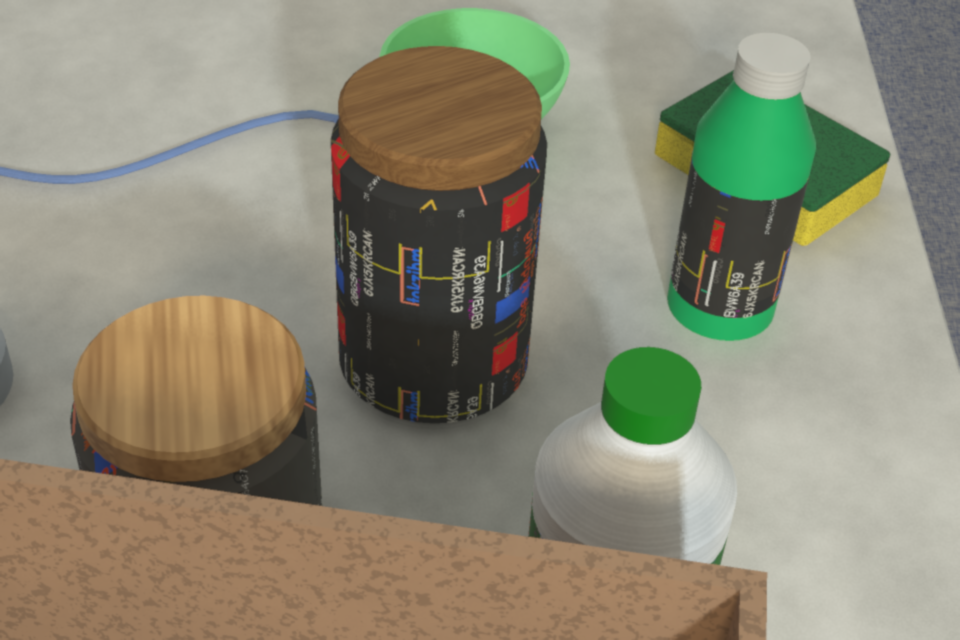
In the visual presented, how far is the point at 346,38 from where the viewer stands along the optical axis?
85.3cm

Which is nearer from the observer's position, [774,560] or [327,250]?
[774,560]

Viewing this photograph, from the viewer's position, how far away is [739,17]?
888 millimetres

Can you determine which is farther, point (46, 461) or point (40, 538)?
point (46, 461)

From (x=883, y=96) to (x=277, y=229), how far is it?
1938 mm

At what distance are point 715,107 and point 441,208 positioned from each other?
148 millimetres

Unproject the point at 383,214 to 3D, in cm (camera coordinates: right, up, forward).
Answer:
(-3.7, 4.0, 55.2)

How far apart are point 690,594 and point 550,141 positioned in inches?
17.61

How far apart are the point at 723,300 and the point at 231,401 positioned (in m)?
0.256

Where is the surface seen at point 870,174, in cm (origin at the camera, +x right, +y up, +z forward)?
(20.1, 7.5, 74.2)

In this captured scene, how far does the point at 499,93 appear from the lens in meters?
0.566

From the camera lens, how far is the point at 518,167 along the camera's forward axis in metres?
0.553

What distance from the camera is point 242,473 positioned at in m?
0.504

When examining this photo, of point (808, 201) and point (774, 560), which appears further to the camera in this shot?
point (808, 201)

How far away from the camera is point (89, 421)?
49.8cm

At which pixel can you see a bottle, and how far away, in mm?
(637, 467), 449 mm

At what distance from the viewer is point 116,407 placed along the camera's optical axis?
50.2 cm

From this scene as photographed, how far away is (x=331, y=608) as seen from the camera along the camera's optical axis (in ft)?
1.324
